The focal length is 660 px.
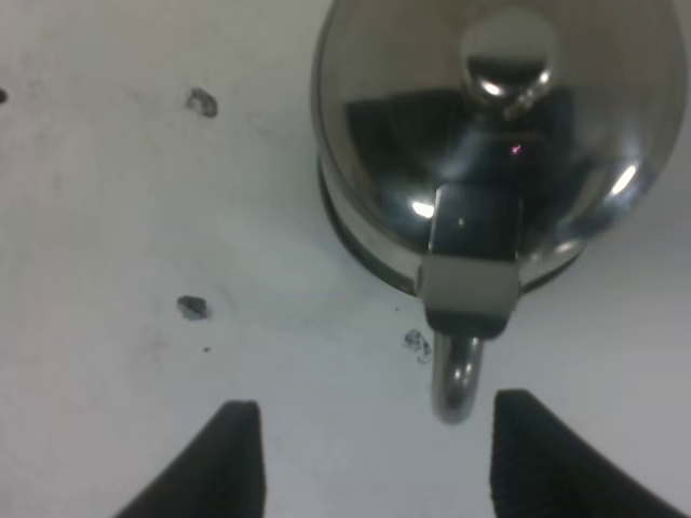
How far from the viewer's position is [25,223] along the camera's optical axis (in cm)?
23.4

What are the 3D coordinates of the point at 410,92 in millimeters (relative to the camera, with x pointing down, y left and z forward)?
(-32, -12, 126)

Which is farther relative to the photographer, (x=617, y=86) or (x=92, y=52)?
(x=92, y=52)

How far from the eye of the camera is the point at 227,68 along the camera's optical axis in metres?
0.23

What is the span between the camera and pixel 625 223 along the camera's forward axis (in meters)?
0.21

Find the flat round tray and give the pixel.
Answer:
(348, 229)

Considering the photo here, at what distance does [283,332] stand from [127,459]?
0.07m

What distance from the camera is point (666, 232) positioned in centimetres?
21.2

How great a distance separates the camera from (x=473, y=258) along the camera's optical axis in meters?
0.12

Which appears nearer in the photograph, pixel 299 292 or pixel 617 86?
pixel 617 86

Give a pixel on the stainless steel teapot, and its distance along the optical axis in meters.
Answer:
[486, 141], 0.123 meters

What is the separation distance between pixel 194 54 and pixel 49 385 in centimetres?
12.6

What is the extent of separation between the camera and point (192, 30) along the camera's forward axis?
0.761ft

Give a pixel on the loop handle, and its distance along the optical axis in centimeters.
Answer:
[459, 380], 14.7 centimeters

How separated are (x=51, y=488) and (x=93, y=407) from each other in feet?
0.10

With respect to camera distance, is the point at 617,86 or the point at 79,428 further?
the point at 79,428

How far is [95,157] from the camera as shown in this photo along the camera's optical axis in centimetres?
23.3

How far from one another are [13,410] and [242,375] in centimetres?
8.1

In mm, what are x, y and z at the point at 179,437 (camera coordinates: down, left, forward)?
(60, 57, 224)

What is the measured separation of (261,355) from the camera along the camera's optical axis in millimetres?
223
